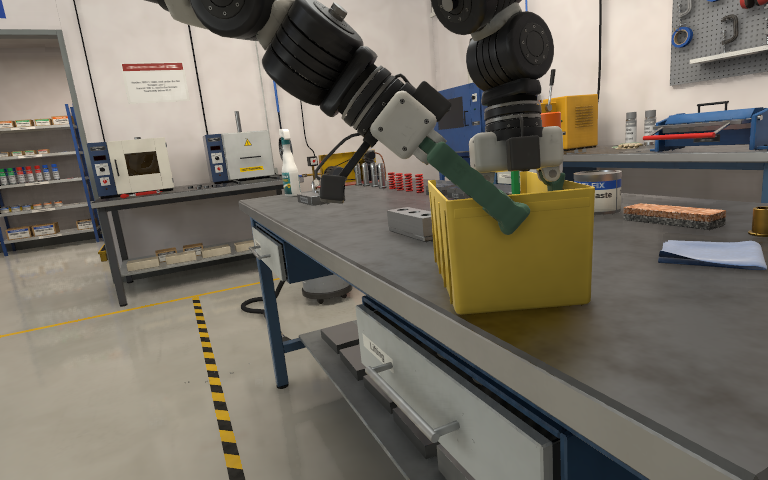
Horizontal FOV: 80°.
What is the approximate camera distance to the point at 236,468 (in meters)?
1.570

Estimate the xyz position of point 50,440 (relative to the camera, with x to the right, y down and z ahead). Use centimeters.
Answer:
(-132.7, 79.8, 183.9)

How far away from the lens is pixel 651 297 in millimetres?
494

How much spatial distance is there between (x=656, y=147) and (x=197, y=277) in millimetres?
3617

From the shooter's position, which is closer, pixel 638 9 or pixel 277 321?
pixel 277 321

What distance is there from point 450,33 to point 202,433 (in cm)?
445.2

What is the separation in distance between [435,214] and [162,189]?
3.608 metres

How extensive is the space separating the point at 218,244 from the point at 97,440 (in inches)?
107.99

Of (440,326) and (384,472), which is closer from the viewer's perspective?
(440,326)

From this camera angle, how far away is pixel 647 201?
104.0 centimetres

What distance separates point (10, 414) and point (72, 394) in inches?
9.24

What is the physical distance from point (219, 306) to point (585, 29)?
331.3cm

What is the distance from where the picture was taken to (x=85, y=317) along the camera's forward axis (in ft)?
10.871

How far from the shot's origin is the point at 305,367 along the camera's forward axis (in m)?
2.244

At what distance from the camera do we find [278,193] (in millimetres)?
4579

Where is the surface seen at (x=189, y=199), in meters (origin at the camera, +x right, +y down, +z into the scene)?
(-1.500, -0.312, 3.566)

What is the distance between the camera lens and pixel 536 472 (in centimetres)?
42.9

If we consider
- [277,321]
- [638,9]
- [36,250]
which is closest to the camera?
[277,321]

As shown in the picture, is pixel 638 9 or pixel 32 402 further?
pixel 638 9

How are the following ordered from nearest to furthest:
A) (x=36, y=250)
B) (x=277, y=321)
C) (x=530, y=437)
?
(x=530, y=437) → (x=277, y=321) → (x=36, y=250)

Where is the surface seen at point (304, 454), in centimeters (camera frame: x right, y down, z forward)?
(-27.7, 74.7, 160.9)

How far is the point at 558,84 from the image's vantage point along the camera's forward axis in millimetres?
3681

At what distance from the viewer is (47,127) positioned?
6.121m
